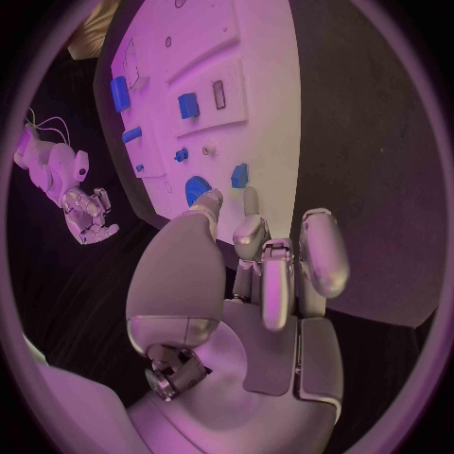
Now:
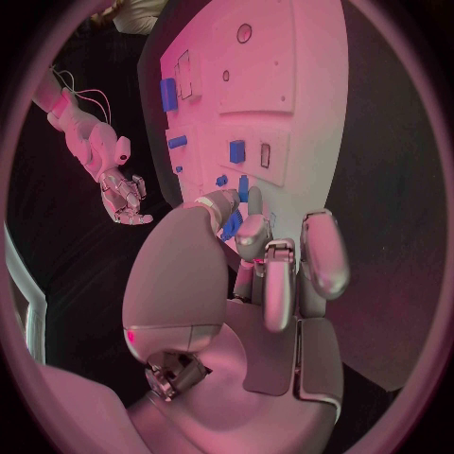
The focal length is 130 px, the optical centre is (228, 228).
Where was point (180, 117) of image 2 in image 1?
[133, 111]
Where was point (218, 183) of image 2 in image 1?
[178, 158]
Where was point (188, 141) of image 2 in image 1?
[143, 130]
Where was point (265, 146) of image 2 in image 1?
[217, 84]
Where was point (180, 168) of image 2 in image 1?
[140, 167]
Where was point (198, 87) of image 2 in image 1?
[145, 70]
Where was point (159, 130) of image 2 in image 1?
[117, 137]
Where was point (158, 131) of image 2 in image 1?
[117, 140]
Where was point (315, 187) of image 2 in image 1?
[284, 104]
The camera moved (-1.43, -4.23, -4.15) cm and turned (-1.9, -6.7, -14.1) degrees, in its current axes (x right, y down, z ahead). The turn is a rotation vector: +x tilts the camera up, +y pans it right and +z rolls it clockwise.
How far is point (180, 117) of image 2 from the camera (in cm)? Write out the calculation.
In image 1: (133, 111)
Lens distortion: too large to triangulate
Depth by eye ≈ 23.5 cm
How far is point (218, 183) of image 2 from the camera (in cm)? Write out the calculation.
In image 1: (178, 158)
Lens distortion: too large to triangulate
Depth by eye ≈ 22.3 cm
